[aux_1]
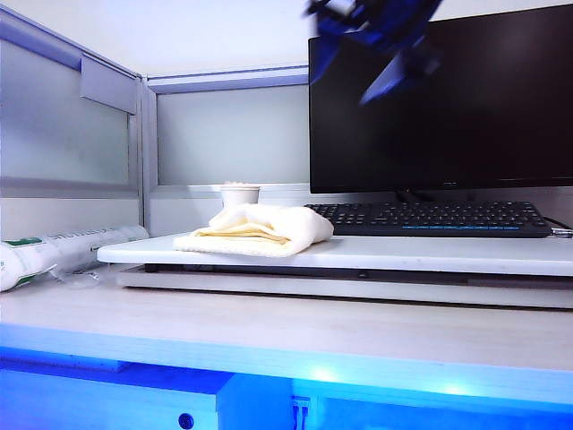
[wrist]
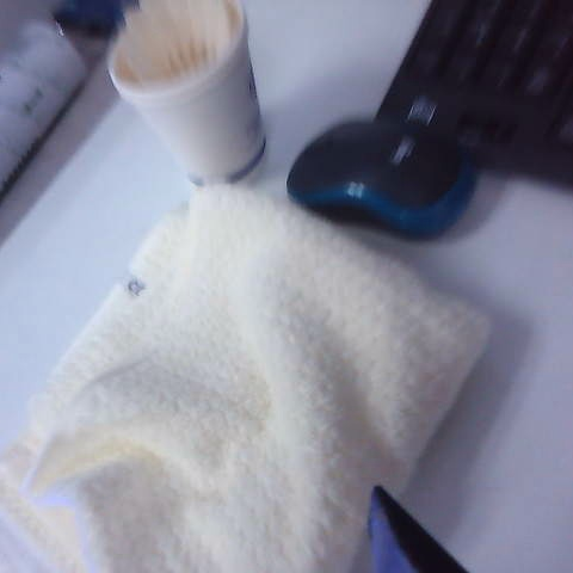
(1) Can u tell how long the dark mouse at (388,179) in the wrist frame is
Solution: Approximately 90 millimetres.
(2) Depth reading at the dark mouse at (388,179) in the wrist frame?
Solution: Close to 267 millimetres.
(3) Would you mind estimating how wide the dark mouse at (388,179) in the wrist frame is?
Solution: That'd be about 57 millimetres.
